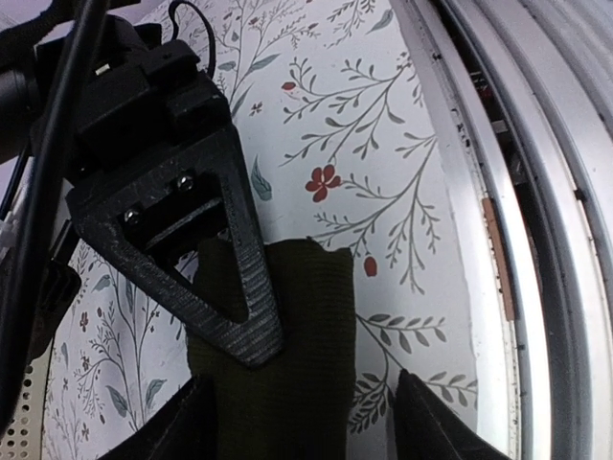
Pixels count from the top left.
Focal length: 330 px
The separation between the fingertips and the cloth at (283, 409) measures 0.009 m.
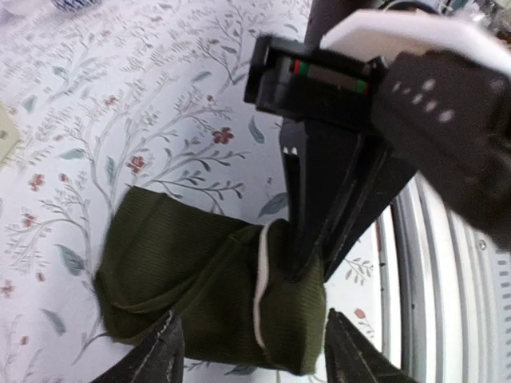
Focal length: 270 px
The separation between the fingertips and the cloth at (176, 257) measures 0.085 m.
